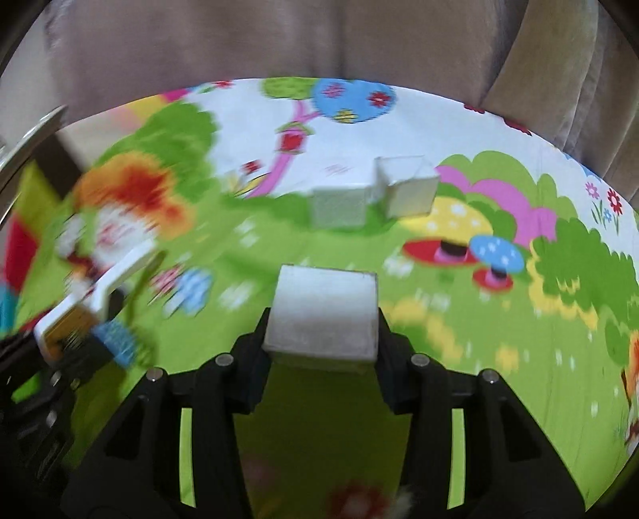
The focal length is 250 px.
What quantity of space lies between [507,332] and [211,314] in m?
0.192

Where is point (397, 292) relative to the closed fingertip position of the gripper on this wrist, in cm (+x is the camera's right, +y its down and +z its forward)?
(4.5, -1.0, 1.8)

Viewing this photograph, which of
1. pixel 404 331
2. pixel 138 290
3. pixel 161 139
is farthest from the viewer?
pixel 161 139

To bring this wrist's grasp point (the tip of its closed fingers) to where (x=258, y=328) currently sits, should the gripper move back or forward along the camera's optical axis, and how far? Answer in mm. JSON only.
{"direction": "back", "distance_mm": 32}

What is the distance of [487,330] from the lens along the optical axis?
124 mm

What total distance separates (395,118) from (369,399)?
0.824 ft

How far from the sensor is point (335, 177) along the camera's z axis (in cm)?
21.8

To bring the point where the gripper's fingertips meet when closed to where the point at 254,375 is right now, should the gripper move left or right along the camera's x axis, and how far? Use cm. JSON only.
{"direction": "left", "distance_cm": 2.5}

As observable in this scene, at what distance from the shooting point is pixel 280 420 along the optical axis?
10.3 cm

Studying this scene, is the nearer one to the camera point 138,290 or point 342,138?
point 138,290

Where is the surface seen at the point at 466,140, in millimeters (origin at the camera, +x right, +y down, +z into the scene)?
(150, -114, 206)

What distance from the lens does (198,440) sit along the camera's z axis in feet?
0.138

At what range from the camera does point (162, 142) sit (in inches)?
7.23

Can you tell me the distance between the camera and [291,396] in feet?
0.363

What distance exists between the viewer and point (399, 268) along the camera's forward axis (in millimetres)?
158

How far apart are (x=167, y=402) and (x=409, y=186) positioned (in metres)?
0.177

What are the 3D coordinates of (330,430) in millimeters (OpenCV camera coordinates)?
(4, 90, 99)

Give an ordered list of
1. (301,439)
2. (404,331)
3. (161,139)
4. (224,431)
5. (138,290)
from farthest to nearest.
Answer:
(161,139) > (138,290) > (404,331) > (301,439) > (224,431)

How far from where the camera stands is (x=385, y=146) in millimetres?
225

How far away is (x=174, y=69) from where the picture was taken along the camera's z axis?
23.5 cm

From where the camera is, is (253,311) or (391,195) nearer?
(253,311)

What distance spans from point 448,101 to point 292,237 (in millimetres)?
225

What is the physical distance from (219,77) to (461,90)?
0.313 meters

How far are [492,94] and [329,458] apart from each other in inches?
13.43

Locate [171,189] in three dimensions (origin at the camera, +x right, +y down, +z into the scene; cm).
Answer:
(-14.0, -5.5, 19.3)

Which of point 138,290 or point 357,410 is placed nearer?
point 357,410

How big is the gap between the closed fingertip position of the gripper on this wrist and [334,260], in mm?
46
